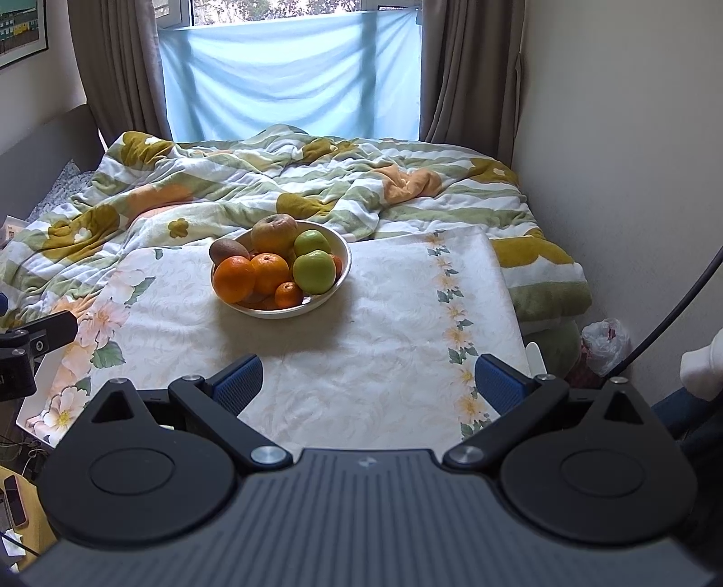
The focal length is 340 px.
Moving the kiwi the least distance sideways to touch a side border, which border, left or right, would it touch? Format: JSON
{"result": "left"}

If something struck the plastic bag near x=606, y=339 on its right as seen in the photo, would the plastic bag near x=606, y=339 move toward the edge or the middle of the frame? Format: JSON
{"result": "the middle"}

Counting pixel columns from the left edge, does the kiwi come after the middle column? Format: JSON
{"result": "no"}

